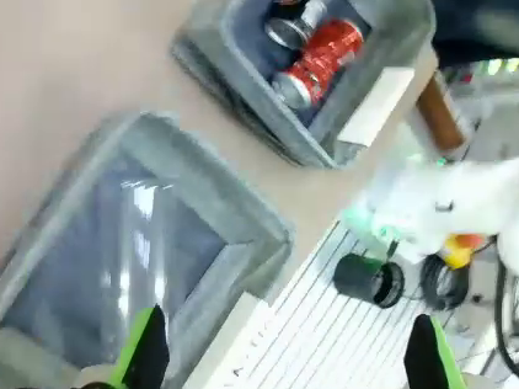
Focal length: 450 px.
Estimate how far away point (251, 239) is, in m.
0.500
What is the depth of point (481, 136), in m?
2.196
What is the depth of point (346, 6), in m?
0.565
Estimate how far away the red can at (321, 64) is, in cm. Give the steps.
True size ≈ 5.0 cm
Endpoints: (303, 48), (334, 76)
Size in the image = sqrt((334 - 303)^2 + (76 - 48)^2) = 42 px
Depth = focal length * true size / size in the image = 450 * 5.0 / 42 = 53.6 cm
